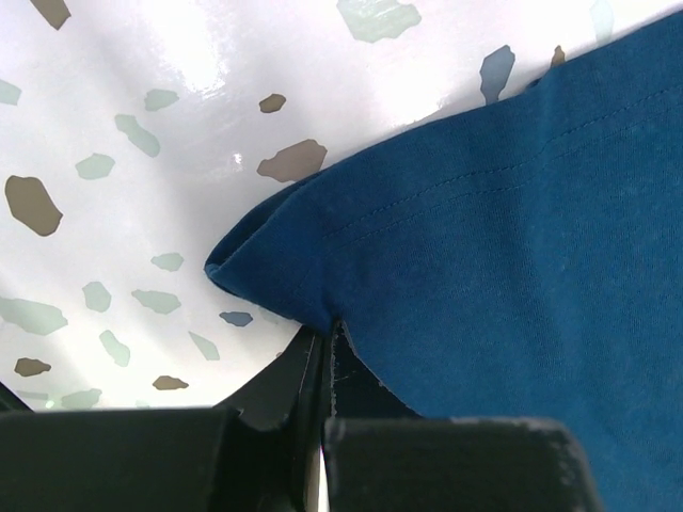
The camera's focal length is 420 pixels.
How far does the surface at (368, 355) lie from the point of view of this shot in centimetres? 15.3
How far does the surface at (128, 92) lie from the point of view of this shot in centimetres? 11.2
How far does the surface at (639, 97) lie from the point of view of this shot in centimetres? 12.1
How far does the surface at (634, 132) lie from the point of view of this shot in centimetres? 12.6
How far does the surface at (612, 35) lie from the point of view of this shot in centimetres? 11.4
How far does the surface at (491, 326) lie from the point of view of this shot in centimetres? 15.1
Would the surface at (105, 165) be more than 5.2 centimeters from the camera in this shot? Yes
